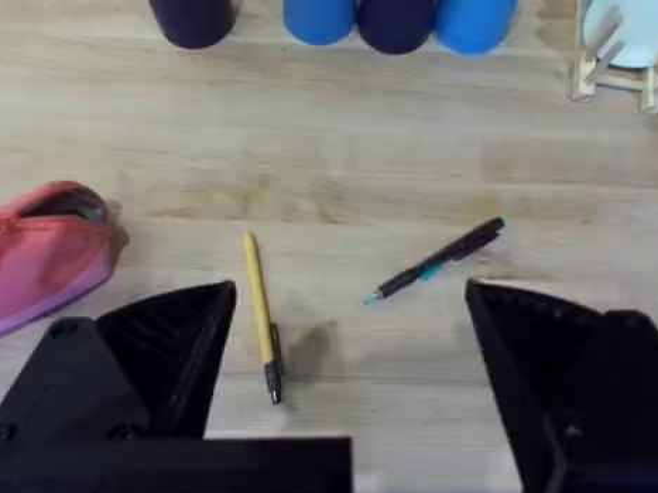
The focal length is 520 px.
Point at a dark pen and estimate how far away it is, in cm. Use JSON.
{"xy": [473, 240], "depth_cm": 45.2}
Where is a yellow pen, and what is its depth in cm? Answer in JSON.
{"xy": [270, 348], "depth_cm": 42.3}
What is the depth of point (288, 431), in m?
0.414
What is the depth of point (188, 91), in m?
0.491
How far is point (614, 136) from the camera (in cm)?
49.1
